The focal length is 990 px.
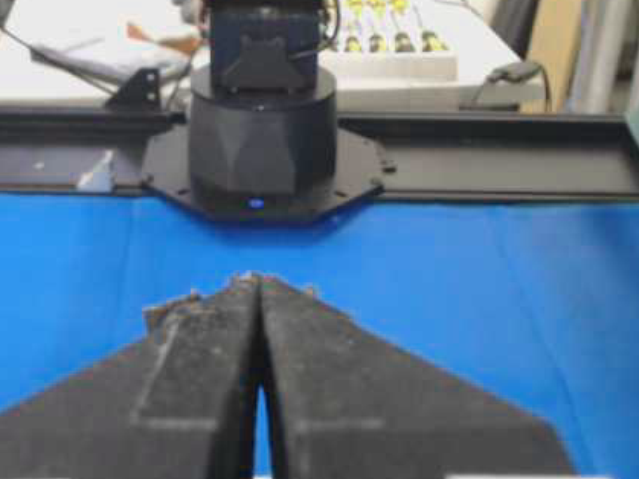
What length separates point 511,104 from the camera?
43.50 inches

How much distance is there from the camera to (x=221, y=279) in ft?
2.280

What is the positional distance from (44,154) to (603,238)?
1.553ft

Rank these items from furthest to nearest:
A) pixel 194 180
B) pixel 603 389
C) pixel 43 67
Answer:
pixel 43 67
pixel 194 180
pixel 603 389

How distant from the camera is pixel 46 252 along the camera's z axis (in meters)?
0.717

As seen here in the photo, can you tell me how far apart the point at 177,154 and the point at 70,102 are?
0.696ft

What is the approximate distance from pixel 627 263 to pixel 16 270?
447 millimetres

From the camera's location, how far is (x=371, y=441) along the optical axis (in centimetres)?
7.8

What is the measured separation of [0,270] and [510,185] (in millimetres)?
423

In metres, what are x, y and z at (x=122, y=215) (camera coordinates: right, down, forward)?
(-0.154, -0.019, 0.772)

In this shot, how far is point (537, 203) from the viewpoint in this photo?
82.7 centimetres

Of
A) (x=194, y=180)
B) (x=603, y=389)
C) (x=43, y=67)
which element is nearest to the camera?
(x=603, y=389)

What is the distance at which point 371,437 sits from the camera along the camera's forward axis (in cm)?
7.9

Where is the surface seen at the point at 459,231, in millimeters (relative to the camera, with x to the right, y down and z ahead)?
(109, -6, 778)

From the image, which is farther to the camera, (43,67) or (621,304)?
(43,67)

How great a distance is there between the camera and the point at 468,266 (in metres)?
0.733

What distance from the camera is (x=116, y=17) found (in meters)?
1.236

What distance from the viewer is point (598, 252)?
76.2 centimetres

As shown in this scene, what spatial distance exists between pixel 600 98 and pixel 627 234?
66.64 inches

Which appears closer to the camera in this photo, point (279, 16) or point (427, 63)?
point (279, 16)

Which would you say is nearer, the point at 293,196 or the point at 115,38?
the point at 293,196

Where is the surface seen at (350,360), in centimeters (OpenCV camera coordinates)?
(0.3, 1.3, 10.3)

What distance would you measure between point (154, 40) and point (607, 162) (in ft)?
1.796
